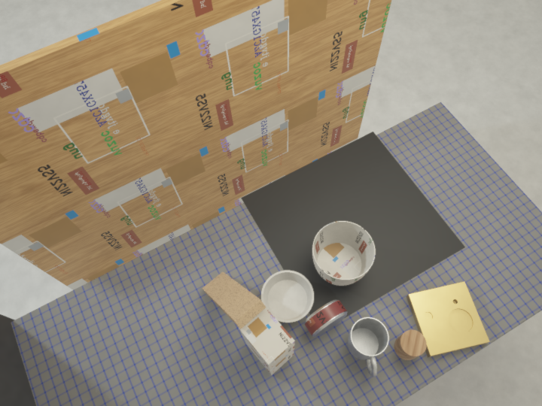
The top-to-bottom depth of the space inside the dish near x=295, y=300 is 1 inch.
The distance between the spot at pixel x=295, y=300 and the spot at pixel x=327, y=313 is 4 inches.
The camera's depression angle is 64°.
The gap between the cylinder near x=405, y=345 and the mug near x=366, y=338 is 1 inch.
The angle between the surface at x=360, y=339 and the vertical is 90°.
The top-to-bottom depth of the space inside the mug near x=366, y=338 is 3 inches.
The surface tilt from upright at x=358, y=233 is 5°.
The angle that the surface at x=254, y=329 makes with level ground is 0°.
